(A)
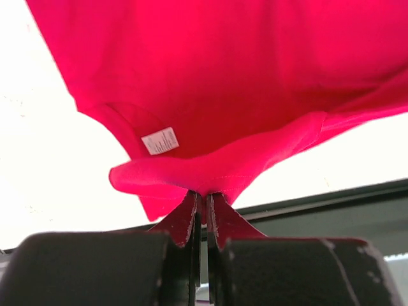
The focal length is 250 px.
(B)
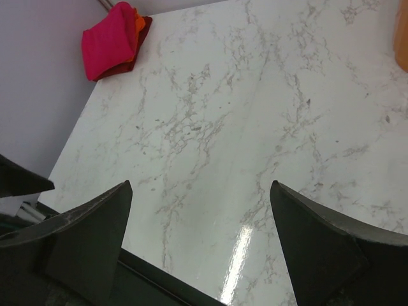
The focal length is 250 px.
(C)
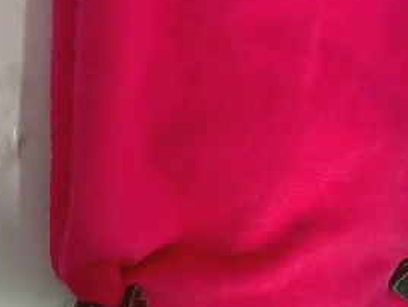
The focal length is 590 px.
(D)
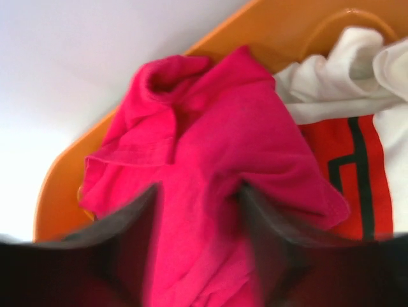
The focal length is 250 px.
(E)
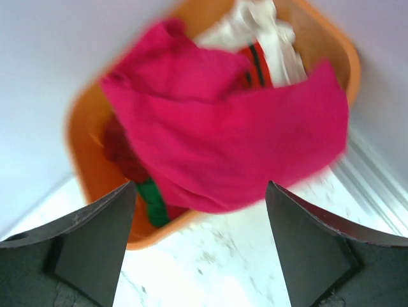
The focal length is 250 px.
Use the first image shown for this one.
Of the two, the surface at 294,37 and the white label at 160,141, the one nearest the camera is the surface at 294,37.
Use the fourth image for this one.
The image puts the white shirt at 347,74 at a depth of 0.160 meters.
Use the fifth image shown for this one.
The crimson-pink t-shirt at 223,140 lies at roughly 0.321 meters from the camera.
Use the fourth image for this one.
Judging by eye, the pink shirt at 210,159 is 0.159 meters from the camera.
